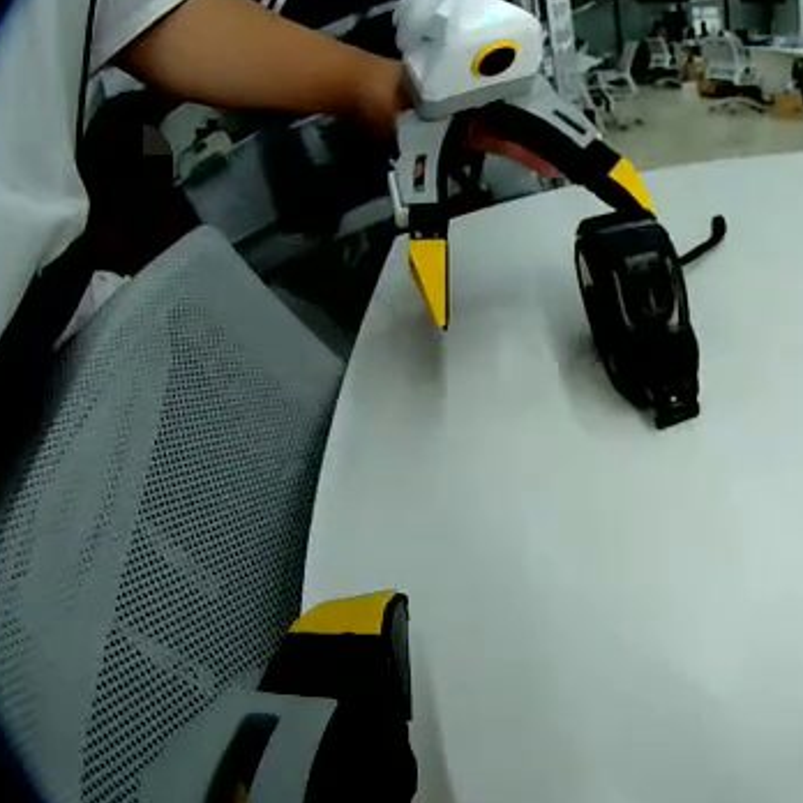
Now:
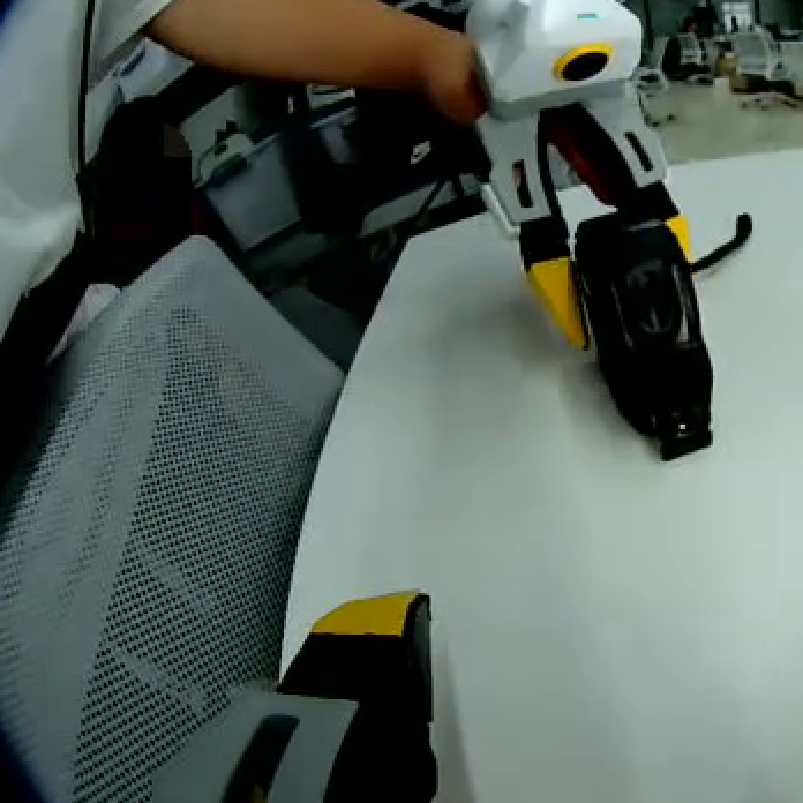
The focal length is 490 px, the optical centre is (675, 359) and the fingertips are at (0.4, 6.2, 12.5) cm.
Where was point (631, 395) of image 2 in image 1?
[627, 371]
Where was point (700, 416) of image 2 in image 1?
[688, 388]
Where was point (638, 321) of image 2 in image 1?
[637, 305]
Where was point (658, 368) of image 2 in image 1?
[653, 347]
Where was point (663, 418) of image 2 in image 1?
[656, 391]
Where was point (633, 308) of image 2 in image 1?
[633, 292]
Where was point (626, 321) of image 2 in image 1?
[626, 305]
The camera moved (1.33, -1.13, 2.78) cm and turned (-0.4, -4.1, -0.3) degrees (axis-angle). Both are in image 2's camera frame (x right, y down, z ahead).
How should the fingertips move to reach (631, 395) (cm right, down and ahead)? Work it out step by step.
Same point in image 1: (627, 371)
Lens distortion: small
With the camera's turn undone = (627, 371) rotated by (0.4, 4.1, 0.3) degrees = (662, 367)
Parallax in x = 662 - 631 = 31 px
Pixels from centre = 662 - 675 = -13 px
Depth = (focal length * move right - pixels from centre * move ahead) / parallax = (490 * 1.33 - (-13) * 2.78) / 31 = (651.7 - (-36.14)) / 31 = 687.84 / 31 = 22.2 cm
Right of the camera = (x - centre x) * depth / focal length = (631 - 675) * 22.2 / 490 = -2.0 cm
Down from the camera = (y - centre y) * depth / focal length = (395 - 359) * 22.2 / 490 = 1.6 cm
From the fingertips = (right, down, depth) - fingertips = (-2.0, 1.6, 22.2) - (0.4, 6.2, 12.5) = (-2.4, -4.6, 9.7) cm
Between the fingers? no
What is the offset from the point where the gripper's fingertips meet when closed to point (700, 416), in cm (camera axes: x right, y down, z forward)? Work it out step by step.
Same point in image 1: (688, 388)
Lens distortion: small
With the camera's turn undone = (688, 388) rotated by (0.4, 4.1, 0.3) degrees = (723, 385)
Parallax in y = 385 - 416 = -31 px
Pixels from centre = 385 - 359 = 26 px
Depth = (focal length * move down - pixels from centre * move ahead) / parallax = (490 * (-1.13) - 26 * 2.78) / (-31) = (-553.7 - 72.28) / (-31) = -625.98 / (-31) = 20.2 cm
Right of the camera = (x - centre x) * depth / focal length = (700 - 675) * 20.2 / 490 = 1.0 cm
Down from the camera = (y - centre y) * depth / focal length = (416 - 359) * 20.2 / 490 = 2.3 cm
From the fingertips = (right, down, depth) - fingertips = (1.0, 2.3, 20.2) - (0.4, 6.2, 12.5) = (0.6, -3.9, 7.7) cm
Between the fingers? no
